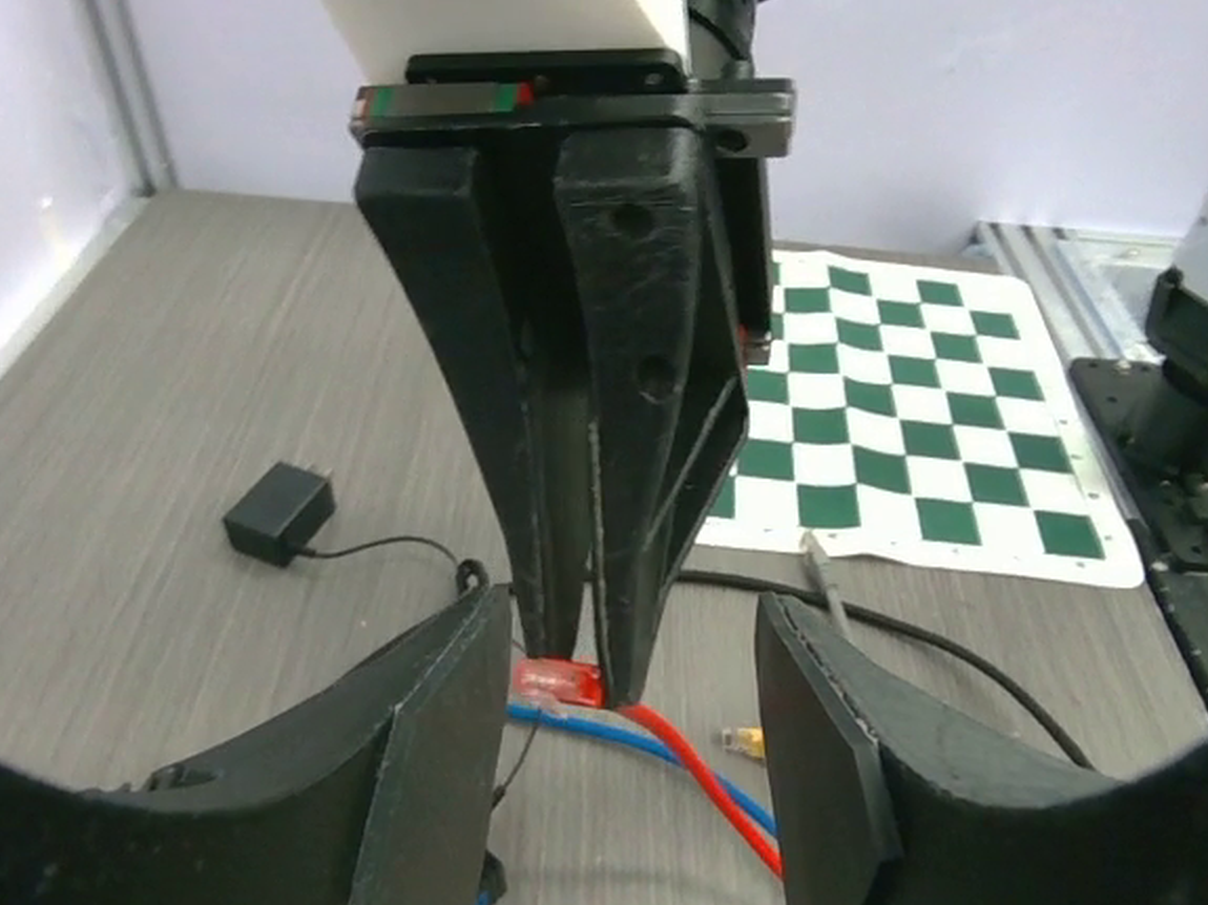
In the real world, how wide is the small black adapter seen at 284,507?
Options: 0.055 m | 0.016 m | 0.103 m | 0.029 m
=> 0.055 m
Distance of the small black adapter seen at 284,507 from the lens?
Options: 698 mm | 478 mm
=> 478 mm
